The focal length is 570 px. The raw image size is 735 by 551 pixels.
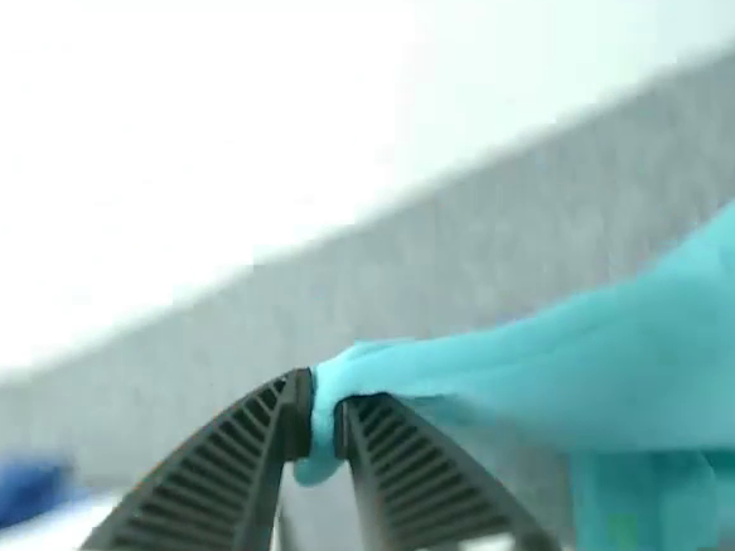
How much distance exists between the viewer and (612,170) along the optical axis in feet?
1.404

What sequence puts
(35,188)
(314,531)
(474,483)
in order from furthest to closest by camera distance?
1. (35,188)
2. (314,531)
3. (474,483)

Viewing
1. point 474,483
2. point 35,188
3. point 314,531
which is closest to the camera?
point 474,483

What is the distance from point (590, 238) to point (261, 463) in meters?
0.354

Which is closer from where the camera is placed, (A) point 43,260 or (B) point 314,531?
(B) point 314,531

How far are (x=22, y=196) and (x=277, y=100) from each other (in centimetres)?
23.8

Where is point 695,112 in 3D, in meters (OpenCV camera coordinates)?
(0.244, -0.121, 0.440)

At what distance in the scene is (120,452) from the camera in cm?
38.8

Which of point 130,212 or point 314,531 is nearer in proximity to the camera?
point 314,531

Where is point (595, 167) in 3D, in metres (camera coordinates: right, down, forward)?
(0.168, -0.080, 0.432)

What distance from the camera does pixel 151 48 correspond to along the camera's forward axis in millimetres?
428

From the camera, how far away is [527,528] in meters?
0.082

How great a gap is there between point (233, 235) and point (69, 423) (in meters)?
0.188

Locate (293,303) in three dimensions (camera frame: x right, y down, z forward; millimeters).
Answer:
(-56, 21, 425)

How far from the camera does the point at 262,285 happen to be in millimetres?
439

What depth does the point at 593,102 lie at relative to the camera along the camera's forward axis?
0.464 meters

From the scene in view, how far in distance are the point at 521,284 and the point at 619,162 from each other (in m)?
0.124

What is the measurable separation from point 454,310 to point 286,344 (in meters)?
0.121

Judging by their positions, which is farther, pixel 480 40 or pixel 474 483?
pixel 480 40

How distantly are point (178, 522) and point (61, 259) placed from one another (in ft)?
1.567

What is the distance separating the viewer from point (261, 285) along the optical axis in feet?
1.440

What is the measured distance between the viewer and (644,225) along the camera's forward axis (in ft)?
1.322

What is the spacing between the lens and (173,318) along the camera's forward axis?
440 mm
